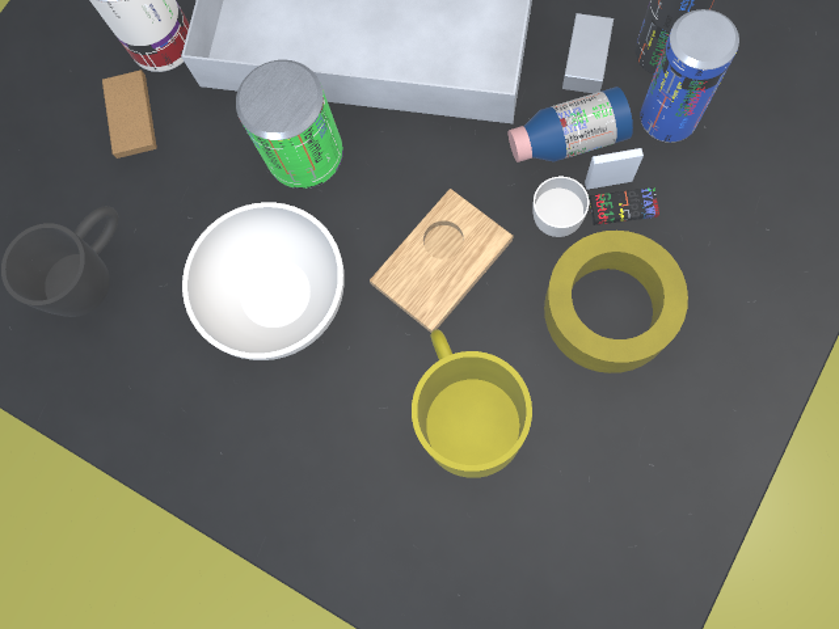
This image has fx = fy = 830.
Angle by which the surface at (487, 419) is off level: 0 degrees
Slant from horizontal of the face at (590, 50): 0 degrees
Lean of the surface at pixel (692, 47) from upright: 90 degrees
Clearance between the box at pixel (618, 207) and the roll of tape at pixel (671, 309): 1 inch
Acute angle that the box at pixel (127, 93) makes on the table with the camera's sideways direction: 77 degrees
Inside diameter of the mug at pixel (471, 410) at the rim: 3 inches
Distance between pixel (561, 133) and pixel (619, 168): 2 inches
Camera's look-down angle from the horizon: 75 degrees
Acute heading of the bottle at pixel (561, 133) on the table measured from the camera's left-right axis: 16 degrees
